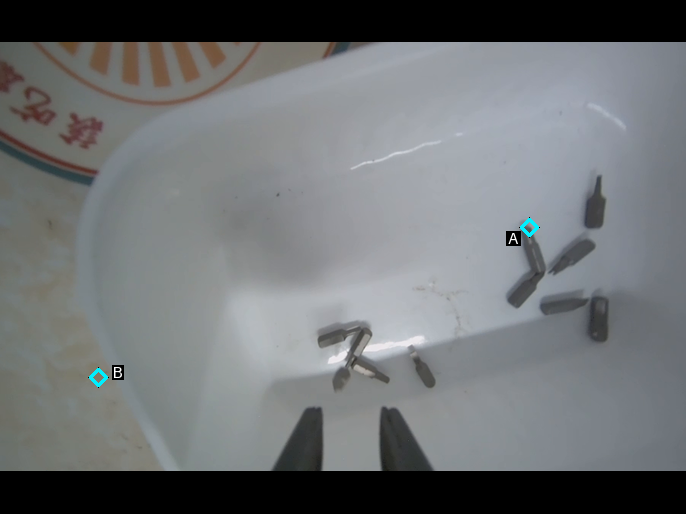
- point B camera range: 0.147m
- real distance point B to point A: 0.254m
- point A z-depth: 0.134m
